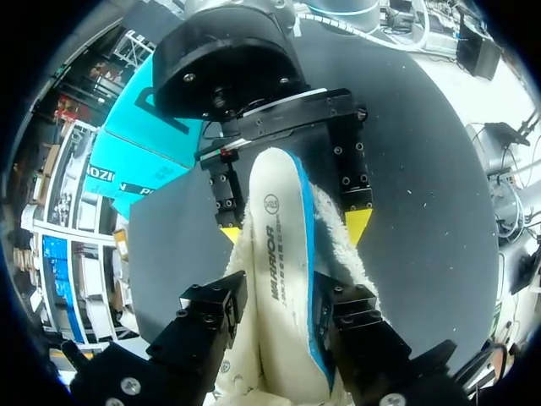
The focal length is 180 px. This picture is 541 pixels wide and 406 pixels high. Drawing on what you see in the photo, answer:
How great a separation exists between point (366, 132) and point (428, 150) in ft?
0.222

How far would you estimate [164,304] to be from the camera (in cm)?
23.3

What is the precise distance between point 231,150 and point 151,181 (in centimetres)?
22.0

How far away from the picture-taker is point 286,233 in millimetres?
100

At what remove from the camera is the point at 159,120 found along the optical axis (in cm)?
17.8

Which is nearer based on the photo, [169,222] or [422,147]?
[422,147]

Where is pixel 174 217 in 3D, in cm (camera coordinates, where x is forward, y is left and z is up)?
(24.6, 16.6, -1.1)

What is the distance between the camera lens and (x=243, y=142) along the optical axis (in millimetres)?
125

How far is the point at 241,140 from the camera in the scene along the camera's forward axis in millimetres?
124

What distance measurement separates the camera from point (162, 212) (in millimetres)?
265

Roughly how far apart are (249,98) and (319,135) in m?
0.107

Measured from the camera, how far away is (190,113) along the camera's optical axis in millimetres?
72

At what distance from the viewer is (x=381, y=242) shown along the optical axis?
130 millimetres

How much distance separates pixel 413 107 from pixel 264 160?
0.579 ft

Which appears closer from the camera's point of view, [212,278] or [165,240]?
[212,278]

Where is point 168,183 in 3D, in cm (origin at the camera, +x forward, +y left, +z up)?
(27.3, 20.0, 4.9)

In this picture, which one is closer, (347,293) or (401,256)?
(347,293)
